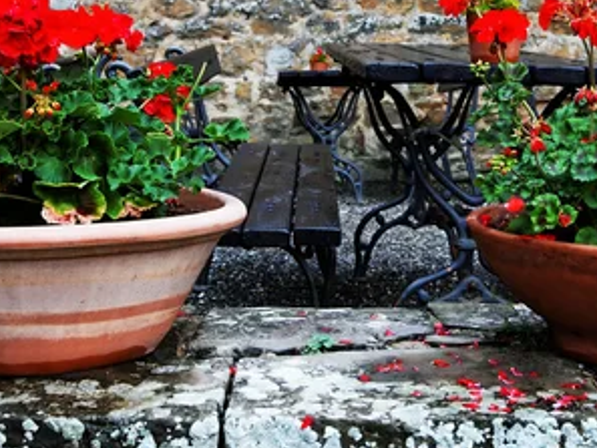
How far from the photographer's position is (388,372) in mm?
1616

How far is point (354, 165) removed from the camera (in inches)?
221

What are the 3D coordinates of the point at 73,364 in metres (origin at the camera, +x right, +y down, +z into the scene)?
(-0.33, 0.20, 1.57)

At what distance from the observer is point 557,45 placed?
5.88 meters

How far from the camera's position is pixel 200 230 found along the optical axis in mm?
1537

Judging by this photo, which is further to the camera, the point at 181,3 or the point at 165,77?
the point at 181,3

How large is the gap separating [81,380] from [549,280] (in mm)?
693

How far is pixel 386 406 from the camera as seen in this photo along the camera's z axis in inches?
57.0

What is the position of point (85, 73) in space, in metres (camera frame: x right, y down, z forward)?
(-0.33, -0.23, 1.65)

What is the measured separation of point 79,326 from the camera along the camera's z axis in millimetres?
1531

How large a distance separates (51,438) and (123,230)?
0.29 metres

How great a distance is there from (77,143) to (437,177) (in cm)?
164

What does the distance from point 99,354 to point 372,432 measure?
0.44 metres

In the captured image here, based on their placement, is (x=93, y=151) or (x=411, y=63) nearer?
(x=93, y=151)

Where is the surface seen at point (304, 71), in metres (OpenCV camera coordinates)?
(0.03, -0.81, 5.62)

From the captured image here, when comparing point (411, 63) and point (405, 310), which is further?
point (411, 63)

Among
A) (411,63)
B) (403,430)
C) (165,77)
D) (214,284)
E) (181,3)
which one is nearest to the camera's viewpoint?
(403,430)

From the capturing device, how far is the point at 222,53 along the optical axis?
5860 mm

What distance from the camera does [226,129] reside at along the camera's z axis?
1684mm

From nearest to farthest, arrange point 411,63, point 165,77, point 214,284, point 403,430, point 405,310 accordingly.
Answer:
point 403,430 → point 165,77 → point 405,310 → point 411,63 → point 214,284

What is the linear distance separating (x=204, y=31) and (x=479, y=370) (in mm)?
4454

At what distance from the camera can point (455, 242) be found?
9.86ft

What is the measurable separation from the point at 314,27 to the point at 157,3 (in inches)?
34.2
